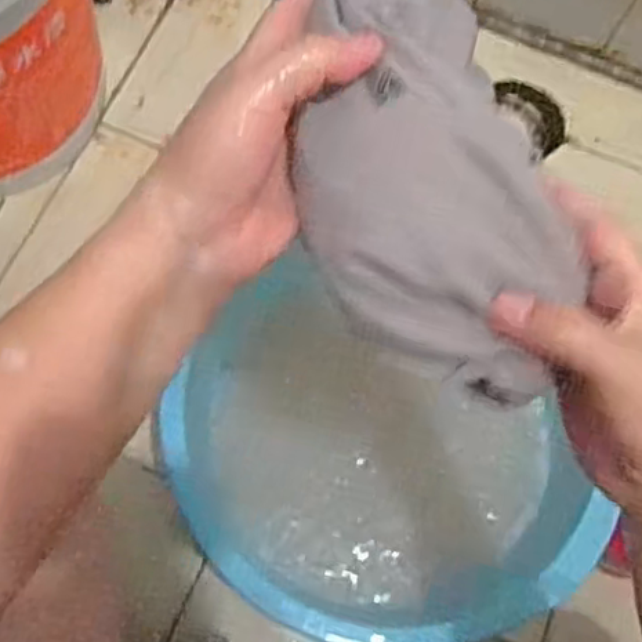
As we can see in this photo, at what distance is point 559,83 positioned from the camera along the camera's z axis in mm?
962

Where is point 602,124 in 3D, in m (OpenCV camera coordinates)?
(0.310, -0.216, 0.942)

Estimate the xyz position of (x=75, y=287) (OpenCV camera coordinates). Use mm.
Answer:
(-91, -12, 310)

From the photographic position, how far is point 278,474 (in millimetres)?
718

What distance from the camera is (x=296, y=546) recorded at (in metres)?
0.707

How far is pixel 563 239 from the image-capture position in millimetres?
341

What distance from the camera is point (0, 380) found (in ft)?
0.996

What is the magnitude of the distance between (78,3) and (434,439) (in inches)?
19.16

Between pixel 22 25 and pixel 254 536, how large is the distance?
0.447 metres

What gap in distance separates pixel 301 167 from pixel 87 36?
0.515 m

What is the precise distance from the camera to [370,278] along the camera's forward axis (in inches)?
12.94

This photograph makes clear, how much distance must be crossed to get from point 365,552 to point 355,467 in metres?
0.069

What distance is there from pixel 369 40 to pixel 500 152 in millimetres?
66

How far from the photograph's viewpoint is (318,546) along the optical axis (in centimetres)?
71.0

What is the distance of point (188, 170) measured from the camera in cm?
30.8

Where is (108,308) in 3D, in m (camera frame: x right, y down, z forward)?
(-0.079, -0.005, 0.313)

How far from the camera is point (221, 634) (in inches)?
29.58

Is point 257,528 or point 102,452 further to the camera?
point 257,528

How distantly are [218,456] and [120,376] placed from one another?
1.299ft

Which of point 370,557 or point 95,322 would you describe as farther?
point 370,557

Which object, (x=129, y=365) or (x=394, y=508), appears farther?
(x=394, y=508)
